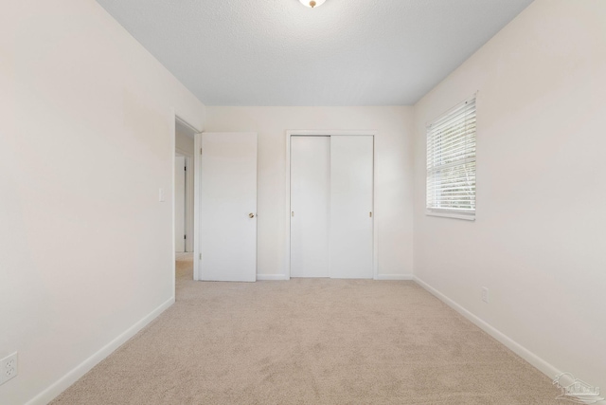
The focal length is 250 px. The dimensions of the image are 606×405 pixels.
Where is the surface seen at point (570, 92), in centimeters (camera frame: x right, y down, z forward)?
(152, -63, 142)

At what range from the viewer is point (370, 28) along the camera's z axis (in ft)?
6.20

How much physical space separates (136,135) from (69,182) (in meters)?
0.74

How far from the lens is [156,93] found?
2.34 meters

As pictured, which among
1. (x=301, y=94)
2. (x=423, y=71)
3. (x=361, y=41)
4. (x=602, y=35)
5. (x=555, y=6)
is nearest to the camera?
(x=602, y=35)

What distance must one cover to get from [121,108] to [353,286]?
300 cm

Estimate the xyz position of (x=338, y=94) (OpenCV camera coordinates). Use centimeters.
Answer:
(44, -132, 306)

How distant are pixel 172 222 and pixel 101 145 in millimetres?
1093

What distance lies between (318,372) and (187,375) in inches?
31.7

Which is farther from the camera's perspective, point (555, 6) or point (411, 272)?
point (411, 272)

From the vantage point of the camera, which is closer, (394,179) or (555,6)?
(555,6)

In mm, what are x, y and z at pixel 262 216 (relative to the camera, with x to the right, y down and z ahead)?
(-567, 200, 3508)

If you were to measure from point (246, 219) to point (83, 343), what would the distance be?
2016mm

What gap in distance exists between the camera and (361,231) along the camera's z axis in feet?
11.6

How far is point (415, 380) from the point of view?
1487 millimetres

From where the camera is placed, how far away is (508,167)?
72.3 inches

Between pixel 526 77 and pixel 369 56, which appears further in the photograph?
pixel 369 56

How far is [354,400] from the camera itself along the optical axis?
1.34 meters

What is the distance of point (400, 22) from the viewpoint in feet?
5.97

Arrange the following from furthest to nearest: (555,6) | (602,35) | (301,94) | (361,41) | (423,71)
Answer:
(301,94)
(423,71)
(361,41)
(555,6)
(602,35)

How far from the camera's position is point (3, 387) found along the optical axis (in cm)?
113

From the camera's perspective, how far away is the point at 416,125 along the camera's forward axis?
3.41 metres

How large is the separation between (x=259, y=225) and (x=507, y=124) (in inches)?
112
